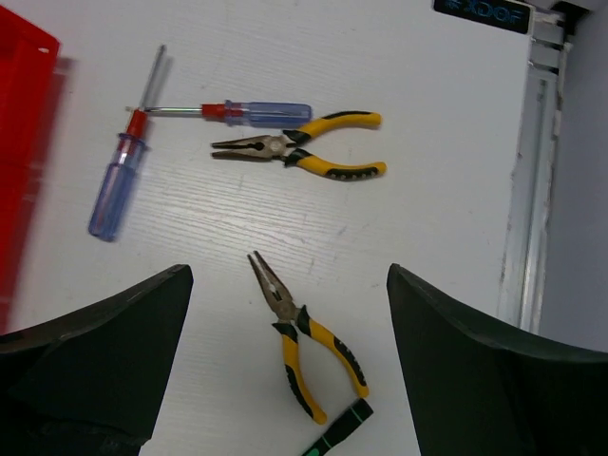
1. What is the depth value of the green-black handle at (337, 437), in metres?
~0.327 m
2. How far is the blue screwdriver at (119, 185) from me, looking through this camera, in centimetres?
~33.0 cm
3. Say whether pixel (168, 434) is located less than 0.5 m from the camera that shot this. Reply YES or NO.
YES
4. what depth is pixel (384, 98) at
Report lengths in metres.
~0.376 m
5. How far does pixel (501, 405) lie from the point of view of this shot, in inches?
~2.6 in
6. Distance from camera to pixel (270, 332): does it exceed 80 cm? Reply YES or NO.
NO
